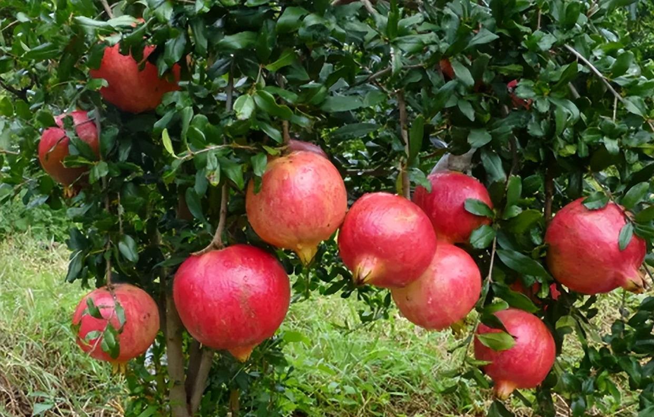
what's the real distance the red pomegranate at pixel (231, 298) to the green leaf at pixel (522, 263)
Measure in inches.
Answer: 10.3 inches
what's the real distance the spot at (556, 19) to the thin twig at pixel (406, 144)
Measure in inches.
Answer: 7.0 inches
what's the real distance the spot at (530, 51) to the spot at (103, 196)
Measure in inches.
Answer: 17.0 inches
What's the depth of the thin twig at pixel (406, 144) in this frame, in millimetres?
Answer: 934 millimetres
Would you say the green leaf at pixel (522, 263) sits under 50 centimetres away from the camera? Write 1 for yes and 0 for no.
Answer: 0
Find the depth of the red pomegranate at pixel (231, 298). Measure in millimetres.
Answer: 873 millimetres
